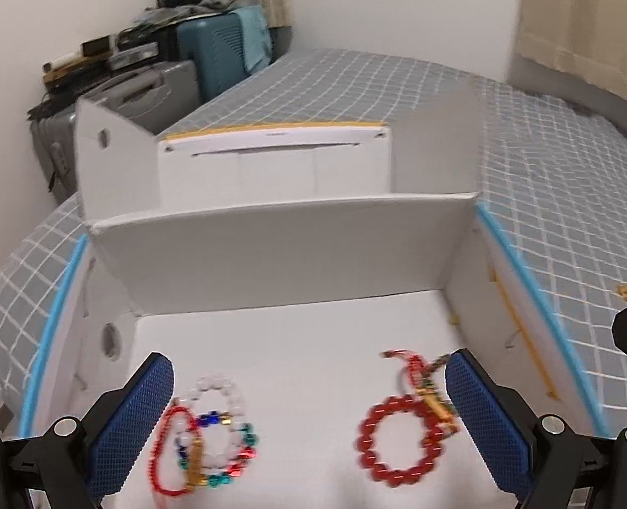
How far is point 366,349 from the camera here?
296mm

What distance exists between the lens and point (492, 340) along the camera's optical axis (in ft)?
0.827

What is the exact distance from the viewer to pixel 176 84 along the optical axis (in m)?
0.781

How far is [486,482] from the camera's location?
0.652 feet

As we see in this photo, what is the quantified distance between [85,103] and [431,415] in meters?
0.403

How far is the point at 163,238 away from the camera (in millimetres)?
254

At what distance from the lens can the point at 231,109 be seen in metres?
0.786

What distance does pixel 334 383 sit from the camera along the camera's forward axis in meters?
0.272

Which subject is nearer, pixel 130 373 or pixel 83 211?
pixel 83 211

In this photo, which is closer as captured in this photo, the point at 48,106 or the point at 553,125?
the point at 48,106

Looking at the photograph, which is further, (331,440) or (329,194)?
(329,194)

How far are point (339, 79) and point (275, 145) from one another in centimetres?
62.5

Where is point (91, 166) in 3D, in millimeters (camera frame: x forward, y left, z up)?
(246, 196, 80)

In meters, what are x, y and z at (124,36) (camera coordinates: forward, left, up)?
(0.721, 0.545, 0.643)

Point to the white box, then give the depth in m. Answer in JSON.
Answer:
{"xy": [289, 239], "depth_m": 0.273}

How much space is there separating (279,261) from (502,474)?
0.244 meters

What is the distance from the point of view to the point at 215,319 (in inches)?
12.47

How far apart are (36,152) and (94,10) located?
1.456 feet
